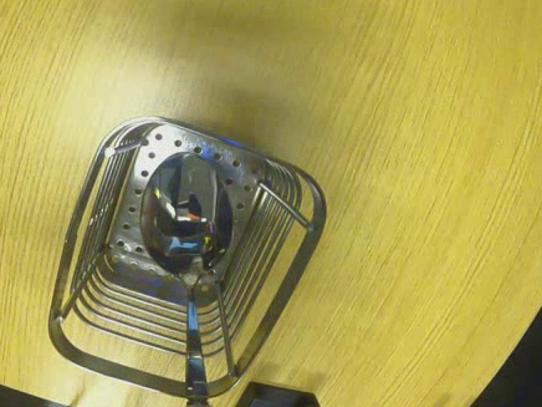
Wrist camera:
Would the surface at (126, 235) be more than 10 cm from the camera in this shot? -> yes
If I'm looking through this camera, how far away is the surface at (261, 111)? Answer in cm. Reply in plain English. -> The surface at (261, 111) has a depth from the camera of 22.5 cm.
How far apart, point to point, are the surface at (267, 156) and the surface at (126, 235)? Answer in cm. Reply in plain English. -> Going straight from the surface at (267, 156) to the surface at (126, 235) covers 9.4 cm.
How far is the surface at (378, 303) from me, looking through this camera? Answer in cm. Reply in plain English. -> The distance from the camera to the surface at (378, 303) is 26.6 cm.
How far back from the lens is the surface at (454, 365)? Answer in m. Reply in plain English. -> From the viewpoint of this photo, the surface at (454, 365) is 0.291 m away.
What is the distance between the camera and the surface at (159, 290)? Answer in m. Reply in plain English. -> In camera coordinates, the surface at (159, 290) has a depth of 0.231 m.
